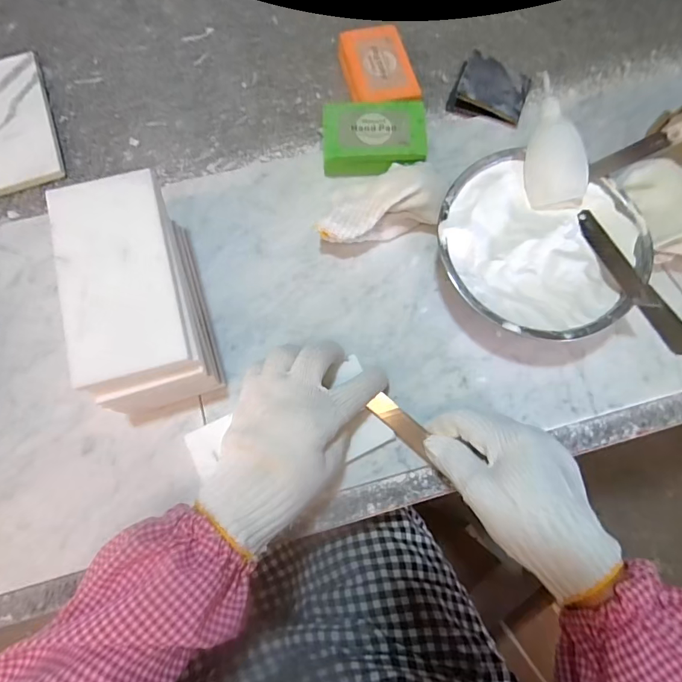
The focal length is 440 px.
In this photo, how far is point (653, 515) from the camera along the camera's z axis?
3.700 feet

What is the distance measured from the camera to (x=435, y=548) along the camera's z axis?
42.5 cm

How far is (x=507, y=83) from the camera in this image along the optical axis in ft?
1.48

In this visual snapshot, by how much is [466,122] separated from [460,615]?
46.6 centimetres

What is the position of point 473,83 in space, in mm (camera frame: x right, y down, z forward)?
(132, -257, 439)

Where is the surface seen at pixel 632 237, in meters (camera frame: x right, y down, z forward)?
(0.236, -0.084, 0.355)

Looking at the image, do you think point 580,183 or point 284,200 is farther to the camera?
point 284,200

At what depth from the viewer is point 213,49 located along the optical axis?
1.564 feet

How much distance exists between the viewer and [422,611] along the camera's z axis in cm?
36.5

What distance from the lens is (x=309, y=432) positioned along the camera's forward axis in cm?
28.8

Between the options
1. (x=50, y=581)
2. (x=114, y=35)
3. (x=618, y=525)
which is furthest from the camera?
(x=618, y=525)

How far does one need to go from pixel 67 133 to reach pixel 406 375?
0.41 m

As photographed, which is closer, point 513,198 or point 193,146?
point 513,198

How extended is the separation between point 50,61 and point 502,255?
0.50 meters

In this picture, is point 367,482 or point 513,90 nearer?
point 367,482

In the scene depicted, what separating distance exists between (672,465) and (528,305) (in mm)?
1156

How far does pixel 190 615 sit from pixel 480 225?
13.08 inches

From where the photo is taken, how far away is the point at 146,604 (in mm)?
235

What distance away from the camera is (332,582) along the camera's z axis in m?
0.40

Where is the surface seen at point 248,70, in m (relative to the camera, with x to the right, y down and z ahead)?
(-0.098, -0.287, 0.468)

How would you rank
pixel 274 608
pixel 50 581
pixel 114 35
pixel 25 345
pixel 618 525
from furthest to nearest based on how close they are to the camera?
pixel 618 525 > pixel 114 35 > pixel 274 608 > pixel 25 345 > pixel 50 581

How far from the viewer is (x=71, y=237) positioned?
0.31 metres

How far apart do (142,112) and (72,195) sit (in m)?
0.18
